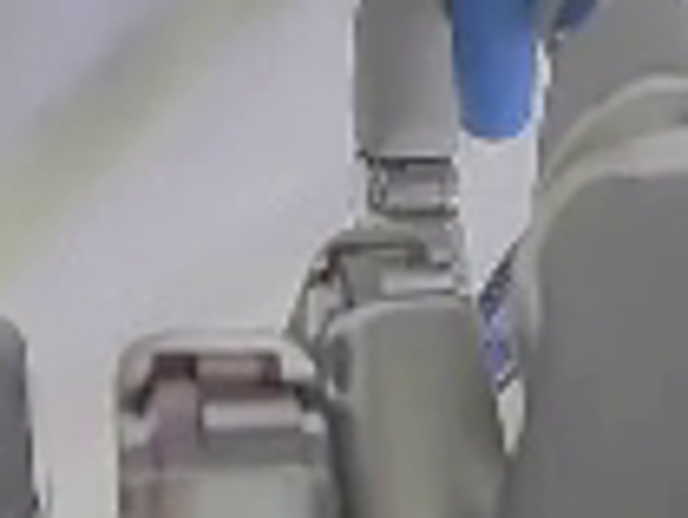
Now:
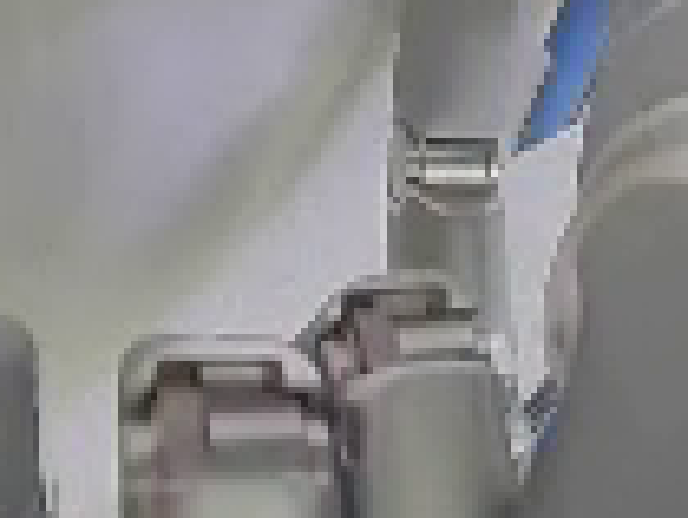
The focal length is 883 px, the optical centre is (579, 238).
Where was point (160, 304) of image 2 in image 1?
[120, 158]
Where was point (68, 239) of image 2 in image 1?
[31, 97]
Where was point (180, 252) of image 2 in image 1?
[135, 107]
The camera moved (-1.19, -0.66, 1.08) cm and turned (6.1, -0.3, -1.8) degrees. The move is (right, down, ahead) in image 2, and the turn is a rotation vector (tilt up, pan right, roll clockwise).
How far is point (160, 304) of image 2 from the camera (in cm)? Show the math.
In image 1: (120, 158)
Lens distortion: too large to triangulate
Estimated depth ≈ 12.2 cm
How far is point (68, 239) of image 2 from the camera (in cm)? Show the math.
In image 1: (31, 97)
Lens distortion: too large to triangulate
Estimated depth ≈ 9.9 cm
